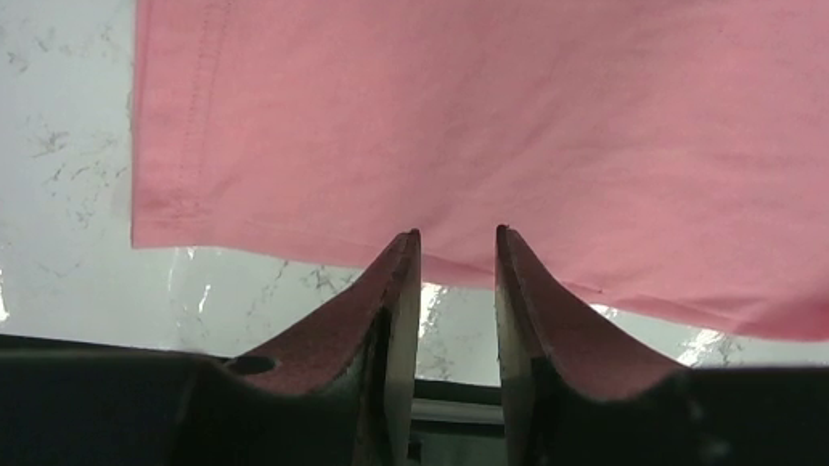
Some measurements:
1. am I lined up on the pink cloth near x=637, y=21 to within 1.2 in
no
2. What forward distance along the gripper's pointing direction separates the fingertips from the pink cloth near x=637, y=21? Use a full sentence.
Moving straight along its axis, the tool tip reaches the level of the pink cloth near x=637, y=21 after 9.6 cm.
